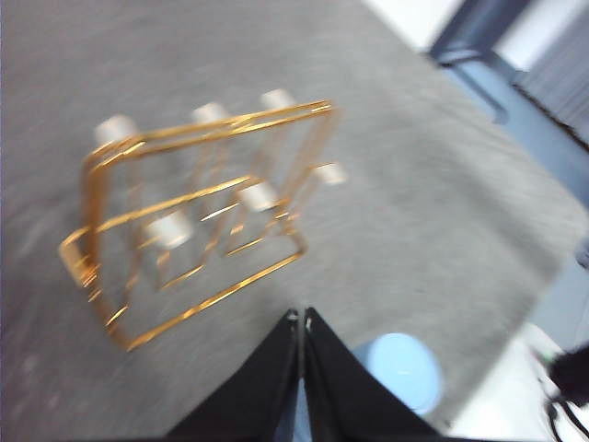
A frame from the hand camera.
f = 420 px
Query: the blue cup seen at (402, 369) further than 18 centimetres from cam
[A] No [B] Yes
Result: B
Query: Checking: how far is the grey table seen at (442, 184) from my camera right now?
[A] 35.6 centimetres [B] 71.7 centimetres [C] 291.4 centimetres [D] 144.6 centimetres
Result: B
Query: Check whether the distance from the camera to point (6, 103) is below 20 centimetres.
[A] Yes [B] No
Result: B
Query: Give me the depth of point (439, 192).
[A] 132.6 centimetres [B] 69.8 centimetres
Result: B
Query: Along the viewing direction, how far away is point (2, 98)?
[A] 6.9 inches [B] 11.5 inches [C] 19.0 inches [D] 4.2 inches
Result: C
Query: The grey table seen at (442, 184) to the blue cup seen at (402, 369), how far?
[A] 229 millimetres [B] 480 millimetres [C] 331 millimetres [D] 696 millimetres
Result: B
